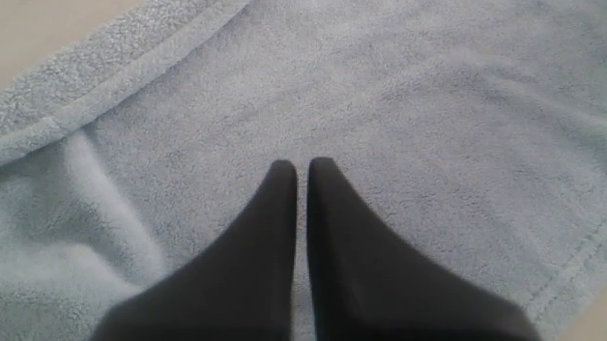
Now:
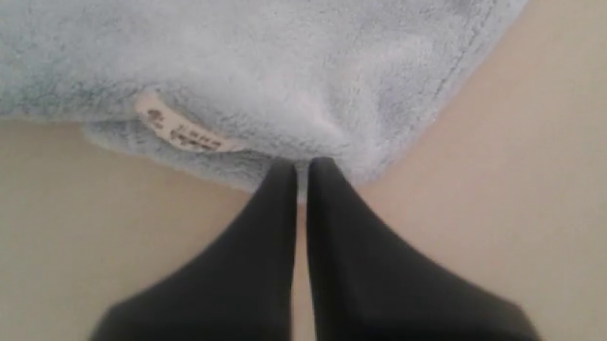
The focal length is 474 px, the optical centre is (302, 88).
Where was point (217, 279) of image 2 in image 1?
on the gripper
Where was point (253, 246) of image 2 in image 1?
on the gripper
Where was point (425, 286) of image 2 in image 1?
on the gripper
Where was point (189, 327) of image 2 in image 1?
on the gripper
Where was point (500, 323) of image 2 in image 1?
on the gripper
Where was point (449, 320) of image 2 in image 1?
on the gripper
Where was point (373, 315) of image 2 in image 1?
on the gripper
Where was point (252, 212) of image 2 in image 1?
on the gripper
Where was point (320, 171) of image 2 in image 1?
on the gripper
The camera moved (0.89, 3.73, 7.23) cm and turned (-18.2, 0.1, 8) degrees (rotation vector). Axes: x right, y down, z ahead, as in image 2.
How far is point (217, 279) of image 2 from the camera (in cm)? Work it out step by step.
Same point in image 1: it moves with the camera, so can't triangulate
Depth by eye ~ 6.4 cm
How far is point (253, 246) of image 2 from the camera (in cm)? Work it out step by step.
Same point in image 1: it moves with the camera, so can't triangulate
Depth by eye ~ 7.5 cm
